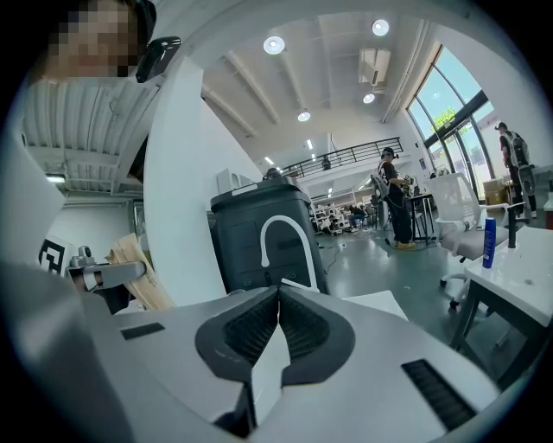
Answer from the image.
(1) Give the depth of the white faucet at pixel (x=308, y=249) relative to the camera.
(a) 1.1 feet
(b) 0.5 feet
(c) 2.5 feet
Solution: (a)
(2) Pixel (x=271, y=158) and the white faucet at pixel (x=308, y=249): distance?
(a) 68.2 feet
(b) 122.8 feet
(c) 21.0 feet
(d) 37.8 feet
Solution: (c)
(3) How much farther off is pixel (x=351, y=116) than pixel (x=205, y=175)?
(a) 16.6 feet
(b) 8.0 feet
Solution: (b)
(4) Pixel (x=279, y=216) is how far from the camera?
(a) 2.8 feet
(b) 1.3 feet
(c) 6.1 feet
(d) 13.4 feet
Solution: (b)
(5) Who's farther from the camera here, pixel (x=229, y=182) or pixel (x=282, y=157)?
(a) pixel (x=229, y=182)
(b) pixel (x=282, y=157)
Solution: (b)
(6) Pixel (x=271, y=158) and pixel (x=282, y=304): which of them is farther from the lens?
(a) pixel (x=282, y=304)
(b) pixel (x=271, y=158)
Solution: (b)
